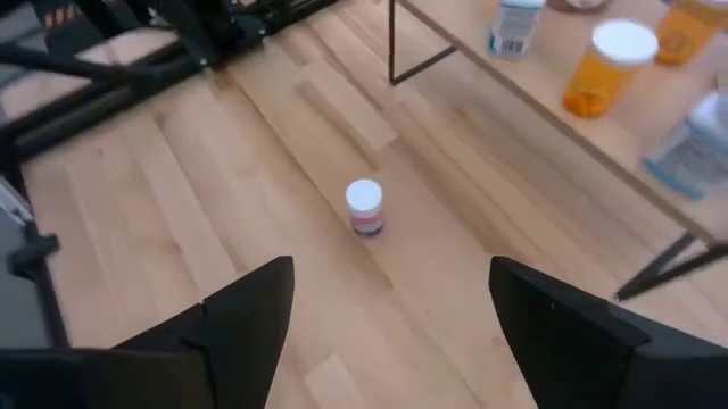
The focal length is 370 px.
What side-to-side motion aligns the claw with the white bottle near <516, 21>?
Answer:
Maybe 128 mm right.
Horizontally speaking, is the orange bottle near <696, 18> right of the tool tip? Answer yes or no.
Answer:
yes
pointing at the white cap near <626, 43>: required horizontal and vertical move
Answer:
185 mm right and 74 mm up to line up with the white cap near <626, 43>.
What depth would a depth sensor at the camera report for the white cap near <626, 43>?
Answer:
The camera is 270 mm from the white cap near <626, 43>.
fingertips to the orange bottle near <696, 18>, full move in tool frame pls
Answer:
The fingertips will meet the orange bottle near <696, 18> after a gripper-frame move of 265 mm right, 95 mm up and 242 mm forward.
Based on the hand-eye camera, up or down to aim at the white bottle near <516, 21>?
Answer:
Move the hand up.
